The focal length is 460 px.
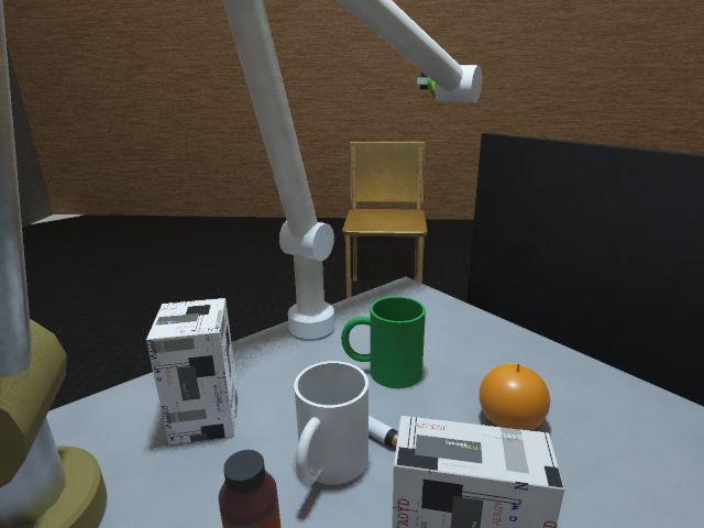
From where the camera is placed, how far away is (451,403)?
548 mm

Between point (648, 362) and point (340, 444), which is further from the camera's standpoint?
point (648, 362)

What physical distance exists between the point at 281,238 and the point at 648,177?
0.566m

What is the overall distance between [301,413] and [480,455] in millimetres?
159

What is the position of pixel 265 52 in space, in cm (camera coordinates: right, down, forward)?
(-9.2, -22.4, 49.1)

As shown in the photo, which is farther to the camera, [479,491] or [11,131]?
[479,491]

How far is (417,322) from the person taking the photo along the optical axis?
21.52 inches

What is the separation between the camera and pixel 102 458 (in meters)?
0.478

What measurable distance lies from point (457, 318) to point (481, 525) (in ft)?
1.255

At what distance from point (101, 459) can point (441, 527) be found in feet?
1.132

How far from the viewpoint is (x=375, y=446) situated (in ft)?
1.599

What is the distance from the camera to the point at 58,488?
393 millimetres

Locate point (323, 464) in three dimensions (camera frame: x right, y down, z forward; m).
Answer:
(-0.026, 0.188, 0.434)

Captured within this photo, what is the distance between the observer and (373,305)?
1.900ft

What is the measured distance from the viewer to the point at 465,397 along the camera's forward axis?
55.7 centimetres

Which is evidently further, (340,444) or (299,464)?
(340,444)

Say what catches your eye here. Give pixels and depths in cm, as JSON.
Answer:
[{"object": "box", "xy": [194, 370], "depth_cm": 46.4}, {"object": "mug", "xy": [331, 424], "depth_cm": 41.4}, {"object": "bottle", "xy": [248, 493], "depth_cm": 34.3}]

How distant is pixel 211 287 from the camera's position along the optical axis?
285.1 centimetres
